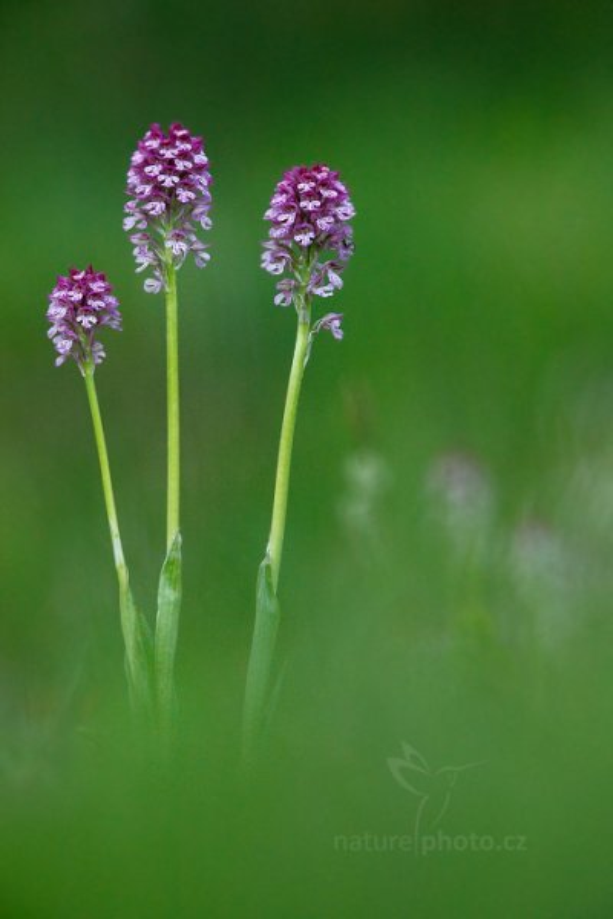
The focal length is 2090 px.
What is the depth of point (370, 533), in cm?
54.7
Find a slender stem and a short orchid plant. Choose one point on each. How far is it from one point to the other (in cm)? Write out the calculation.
Slender stem: pixel (270, 561), depth ≈ 48.6 cm
Short orchid plant: pixel (94, 311), depth ≈ 50.2 cm
Gap across the image ≈ 7.3 cm
Depth gap = 50.2 − 48.6 = 1.6 cm
Total distance = √(gap across the image² + depth gap²) = √(7.3² + 1.6²) = 7.5 cm
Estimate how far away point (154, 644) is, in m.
0.498
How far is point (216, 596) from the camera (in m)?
0.534
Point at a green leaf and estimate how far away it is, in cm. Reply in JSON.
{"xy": [261, 659], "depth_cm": 48.2}
